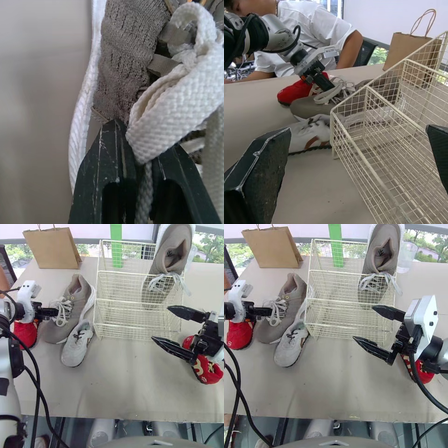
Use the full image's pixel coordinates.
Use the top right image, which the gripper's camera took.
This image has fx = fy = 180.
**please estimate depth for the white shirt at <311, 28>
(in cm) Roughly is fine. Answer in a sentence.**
Relative to the camera, the white shirt at <311, 28> sits at a depth of 87 cm.

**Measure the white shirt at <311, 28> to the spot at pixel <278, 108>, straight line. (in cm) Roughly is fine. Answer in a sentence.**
The white shirt at <311, 28> and the spot at pixel <278, 108> sit about 55 cm from each other.

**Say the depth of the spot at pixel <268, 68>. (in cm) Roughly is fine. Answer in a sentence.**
Relative to the camera, the spot at pixel <268, 68> sits at a depth of 95 cm.

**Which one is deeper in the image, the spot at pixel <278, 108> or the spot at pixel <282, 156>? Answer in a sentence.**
Comparing the spot at pixel <282, 156> with the spot at pixel <278, 108>, the object at greater depth is the spot at pixel <278, 108>.

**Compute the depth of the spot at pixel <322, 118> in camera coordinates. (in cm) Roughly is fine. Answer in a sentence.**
The spot at pixel <322, 118> has a depth from the camera of 35 cm.

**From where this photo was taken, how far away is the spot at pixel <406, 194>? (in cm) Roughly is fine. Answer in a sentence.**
From the lens, the spot at pixel <406, 194> is about 27 cm away.

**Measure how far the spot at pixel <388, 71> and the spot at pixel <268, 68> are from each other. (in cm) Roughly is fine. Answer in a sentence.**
The vector from the spot at pixel <388, 71> to the spot at pixel <268, 68> has a length of 80 cm.

